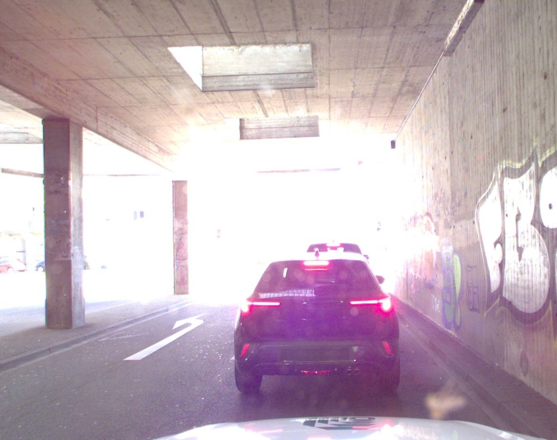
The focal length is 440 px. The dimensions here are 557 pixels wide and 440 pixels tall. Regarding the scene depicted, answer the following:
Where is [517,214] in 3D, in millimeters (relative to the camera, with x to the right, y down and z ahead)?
(2633, -62, 4515)

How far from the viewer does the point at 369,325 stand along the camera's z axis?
4.31 meters

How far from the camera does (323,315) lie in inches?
172

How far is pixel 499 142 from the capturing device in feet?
16.6

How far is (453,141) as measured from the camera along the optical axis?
6963 millimetres

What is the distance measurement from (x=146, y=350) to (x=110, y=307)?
694cm

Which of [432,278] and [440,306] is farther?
[432,278]

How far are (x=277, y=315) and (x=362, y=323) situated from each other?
864mm

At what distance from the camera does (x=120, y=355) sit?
22.6 ft

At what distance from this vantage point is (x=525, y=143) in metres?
4.36

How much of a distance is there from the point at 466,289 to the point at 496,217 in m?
1.62

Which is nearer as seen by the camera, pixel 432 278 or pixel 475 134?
pixel 475 134

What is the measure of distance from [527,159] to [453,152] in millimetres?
2802

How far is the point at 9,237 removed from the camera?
5205 cm

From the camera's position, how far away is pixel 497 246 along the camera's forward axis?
16.7 feet

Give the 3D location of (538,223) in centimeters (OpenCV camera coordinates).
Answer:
(259, 3, 405)

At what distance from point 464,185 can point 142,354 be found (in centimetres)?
550

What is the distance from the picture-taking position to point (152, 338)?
26.9 ft

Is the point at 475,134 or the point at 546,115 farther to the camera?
the point at 475,134

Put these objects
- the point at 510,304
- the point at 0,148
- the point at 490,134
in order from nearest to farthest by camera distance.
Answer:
the point at 510,304, the point at 490,134, the point at 0,148

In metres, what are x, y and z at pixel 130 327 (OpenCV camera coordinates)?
(-2.98, 2.24, 9.53)

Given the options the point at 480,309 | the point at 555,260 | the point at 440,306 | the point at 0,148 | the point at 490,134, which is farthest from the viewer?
the point at 0,148

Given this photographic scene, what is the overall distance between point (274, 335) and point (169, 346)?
3.63m
